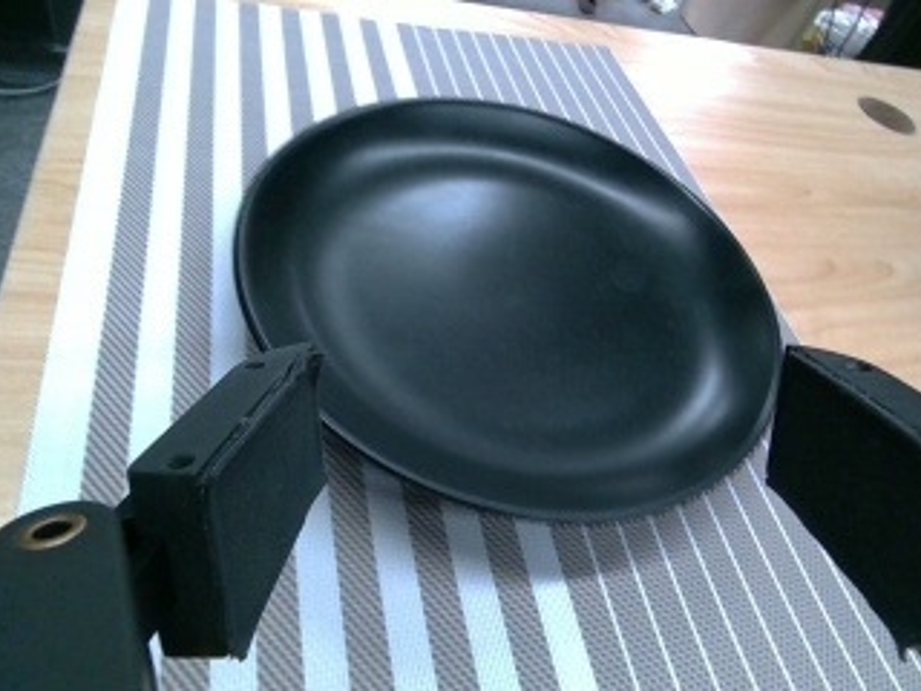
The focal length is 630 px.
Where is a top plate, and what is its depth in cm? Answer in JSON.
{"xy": [516, 283], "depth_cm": 26.3}
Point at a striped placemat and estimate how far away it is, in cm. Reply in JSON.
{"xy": [438, 597], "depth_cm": 18.1}
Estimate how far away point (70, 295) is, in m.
0.21
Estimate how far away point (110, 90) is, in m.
0.28
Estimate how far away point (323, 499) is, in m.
0.19
